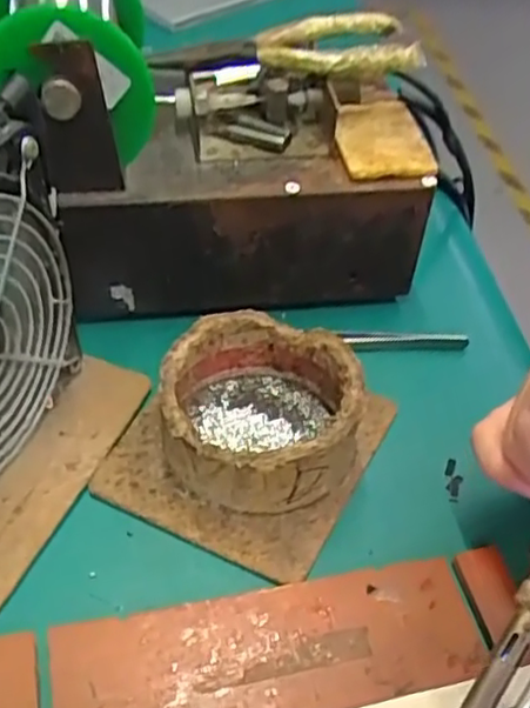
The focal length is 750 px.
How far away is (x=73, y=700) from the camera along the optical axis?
9.55 inches

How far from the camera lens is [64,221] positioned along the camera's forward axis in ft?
1.118

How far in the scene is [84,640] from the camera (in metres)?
0.259

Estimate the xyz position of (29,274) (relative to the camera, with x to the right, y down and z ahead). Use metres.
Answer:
(-0.090, -0.029, 0.296)

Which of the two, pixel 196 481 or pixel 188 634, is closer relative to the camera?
pixel 188 634

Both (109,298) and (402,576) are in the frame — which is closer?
(402,576)

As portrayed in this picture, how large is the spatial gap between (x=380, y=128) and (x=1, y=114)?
0.190 m

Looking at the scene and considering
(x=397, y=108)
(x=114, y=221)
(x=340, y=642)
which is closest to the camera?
(x=340, y=642)

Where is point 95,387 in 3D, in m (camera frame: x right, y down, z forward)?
(-0.079, 0.016, 0.352)

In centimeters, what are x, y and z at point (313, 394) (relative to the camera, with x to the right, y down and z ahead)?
(2.2, 1.9, 35.1)

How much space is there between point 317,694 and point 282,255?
0.682 feet

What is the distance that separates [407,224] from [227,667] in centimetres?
22.4

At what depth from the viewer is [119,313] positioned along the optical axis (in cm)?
38.7

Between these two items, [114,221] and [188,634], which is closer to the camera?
[188,634]

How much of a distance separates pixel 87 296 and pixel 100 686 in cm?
19.3

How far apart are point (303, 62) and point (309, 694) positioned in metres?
0.276

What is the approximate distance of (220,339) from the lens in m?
0.335

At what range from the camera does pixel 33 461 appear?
1.040 ft

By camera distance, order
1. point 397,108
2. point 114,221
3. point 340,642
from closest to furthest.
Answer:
point 340,642, point 114,221, point 397,108

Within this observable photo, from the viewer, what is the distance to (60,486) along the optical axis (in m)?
0.311

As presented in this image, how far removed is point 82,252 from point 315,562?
0.581 feet

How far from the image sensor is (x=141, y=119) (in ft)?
1.079

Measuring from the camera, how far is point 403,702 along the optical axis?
0.216 metres
